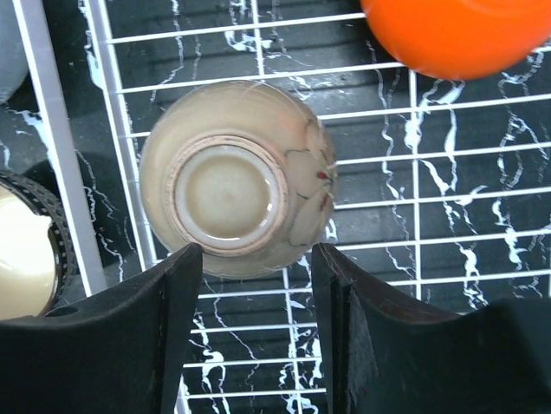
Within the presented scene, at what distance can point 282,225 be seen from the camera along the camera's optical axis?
0.151 metres

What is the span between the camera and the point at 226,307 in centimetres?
27.2

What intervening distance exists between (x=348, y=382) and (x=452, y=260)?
0.667 feet

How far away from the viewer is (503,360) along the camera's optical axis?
0.123 ft

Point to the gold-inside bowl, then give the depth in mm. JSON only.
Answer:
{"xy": [23, 251], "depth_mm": 247}

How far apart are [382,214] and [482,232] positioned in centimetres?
7.7

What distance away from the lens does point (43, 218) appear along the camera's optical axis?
19.9 centimetres

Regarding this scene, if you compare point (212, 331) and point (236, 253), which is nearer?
point (236, 253)

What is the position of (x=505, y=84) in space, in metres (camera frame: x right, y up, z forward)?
(0.157, 0.083, 0.231)

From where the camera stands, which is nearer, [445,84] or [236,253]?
[236,253]

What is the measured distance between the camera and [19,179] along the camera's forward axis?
205mm

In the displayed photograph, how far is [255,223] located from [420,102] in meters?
0.161

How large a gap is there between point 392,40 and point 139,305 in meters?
0.172

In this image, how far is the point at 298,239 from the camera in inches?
6.38

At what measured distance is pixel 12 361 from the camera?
1.73 inches

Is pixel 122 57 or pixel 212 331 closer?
pixel 122 57

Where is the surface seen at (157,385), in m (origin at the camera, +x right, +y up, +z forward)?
(-0.032, -0.048, 0.091)

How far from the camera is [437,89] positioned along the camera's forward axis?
0.233 m
